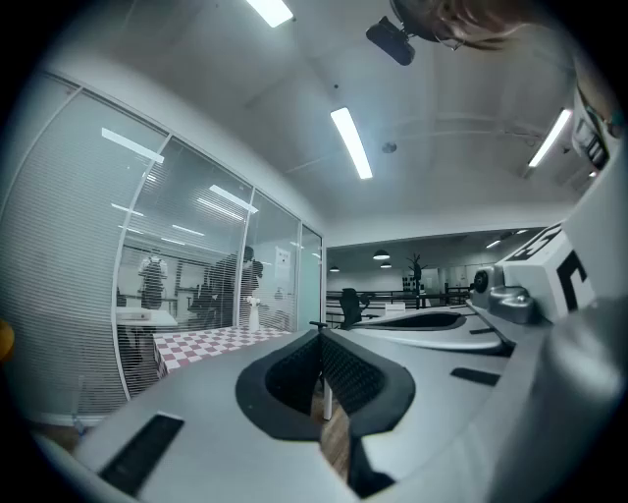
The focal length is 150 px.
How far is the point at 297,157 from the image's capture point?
7.180 feet

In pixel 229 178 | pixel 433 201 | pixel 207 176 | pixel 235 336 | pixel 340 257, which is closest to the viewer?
pixel 235 336

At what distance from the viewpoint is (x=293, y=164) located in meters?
2.31

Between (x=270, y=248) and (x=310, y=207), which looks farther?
(x=310, y=207)

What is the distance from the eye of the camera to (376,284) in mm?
4761

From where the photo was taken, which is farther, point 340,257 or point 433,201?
point 340,257

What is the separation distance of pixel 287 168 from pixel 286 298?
2082 mm

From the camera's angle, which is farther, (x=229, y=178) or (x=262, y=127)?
(x=262, y=127)

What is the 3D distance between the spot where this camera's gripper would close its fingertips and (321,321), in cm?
310.0

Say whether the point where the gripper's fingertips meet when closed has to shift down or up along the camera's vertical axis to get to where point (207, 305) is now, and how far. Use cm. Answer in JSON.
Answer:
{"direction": "down", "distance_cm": 39.7}

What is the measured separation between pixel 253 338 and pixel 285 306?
0.99 metres

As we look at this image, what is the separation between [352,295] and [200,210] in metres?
2.58

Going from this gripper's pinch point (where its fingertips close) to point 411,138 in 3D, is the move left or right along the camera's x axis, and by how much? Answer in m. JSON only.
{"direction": "right", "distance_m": 1.367}

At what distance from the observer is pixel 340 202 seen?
3.23m

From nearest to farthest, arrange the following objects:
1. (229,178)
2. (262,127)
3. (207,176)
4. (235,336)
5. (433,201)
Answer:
(235,336), (207,176), (229,178), (262,127), (433,201)

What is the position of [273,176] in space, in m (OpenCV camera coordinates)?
(-0.629, -1.136, 1.976)

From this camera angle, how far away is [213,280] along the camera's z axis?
1.18 m

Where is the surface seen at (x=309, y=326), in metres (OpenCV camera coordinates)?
(-0.124, 1.314, 2.525)

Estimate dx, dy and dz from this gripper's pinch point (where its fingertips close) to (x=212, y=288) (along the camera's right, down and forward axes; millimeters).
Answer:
(-946, 256, 1054)

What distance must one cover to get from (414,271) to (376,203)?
161.9 cm

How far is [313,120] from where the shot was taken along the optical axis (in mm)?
1536

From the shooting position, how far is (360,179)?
8.207 feet

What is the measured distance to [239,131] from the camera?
4.684 feet

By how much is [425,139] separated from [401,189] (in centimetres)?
114.2

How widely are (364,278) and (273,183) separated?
4192mm

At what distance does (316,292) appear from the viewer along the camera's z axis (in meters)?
2.87

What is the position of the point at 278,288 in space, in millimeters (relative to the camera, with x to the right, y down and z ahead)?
(-510, 458, 1918)
